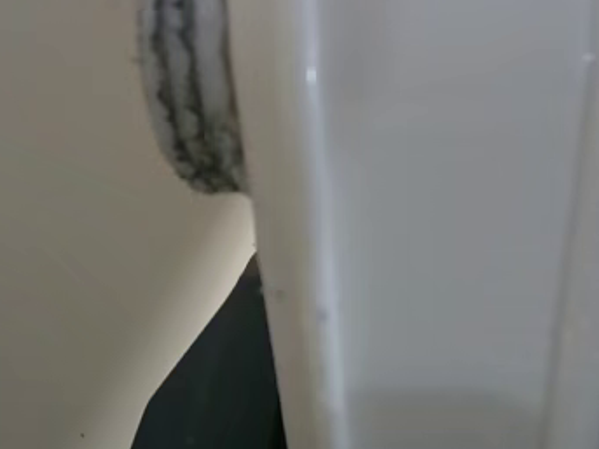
- How much is the distance from the box at (512, 137) to pixel (451, 233) in cm? No need to be exact. Just the number.
= 1
- Is the box at (512, 137) more than 10 centimetres from where the picture was taken?
= nope
- Depth to pixel (585, 44), please. Use cm. No need to be exact. Just the number.
= 5
- What is the depth value of pixel (491, 49) in cm? No need to be exact. Just the number.
= 5
- How far off is pixel (208, 329) from pixel (570, 222) in cm? No need to be exact. Just the number.
= 4
- Along the camera's optical axis, how much farther is pixel (208, 329) than pixel (570, 222) in cm? No need to be exact. Just the number.
= 2
- How far off is pixel (156, 44) from pixel (156, 425) in cm? No need to be exact. Just the number.
= 3
